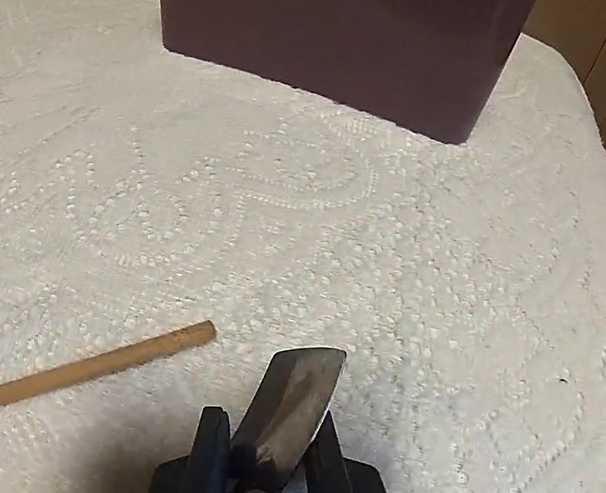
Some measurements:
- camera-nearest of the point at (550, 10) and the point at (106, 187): The point at (106, 187)
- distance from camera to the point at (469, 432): 5.3 inches
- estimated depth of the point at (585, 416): 5.7 inches
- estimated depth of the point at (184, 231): 6.6 inches
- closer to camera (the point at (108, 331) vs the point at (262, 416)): The point at (262, 416)
